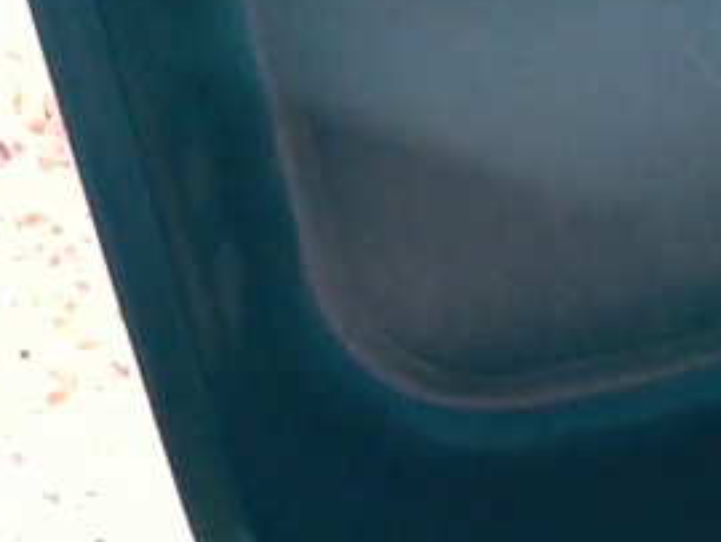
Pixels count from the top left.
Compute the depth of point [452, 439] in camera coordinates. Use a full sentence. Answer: From where the picture was taken, point [452, 439] is about 168 millimetres away.
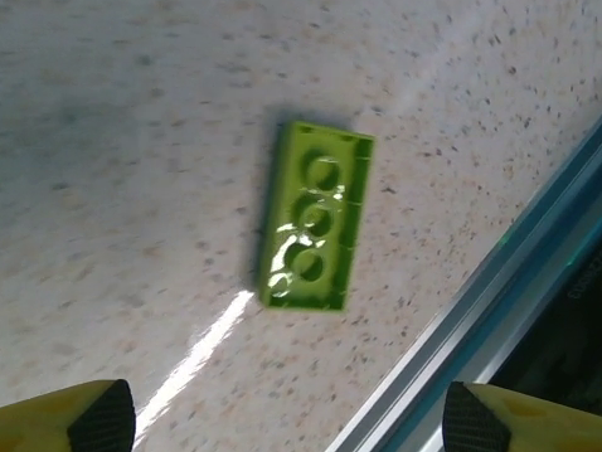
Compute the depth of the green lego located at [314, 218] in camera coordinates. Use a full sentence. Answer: From where the picture was taken, the green lego located at [314, 218] is about 172 millimetres away.
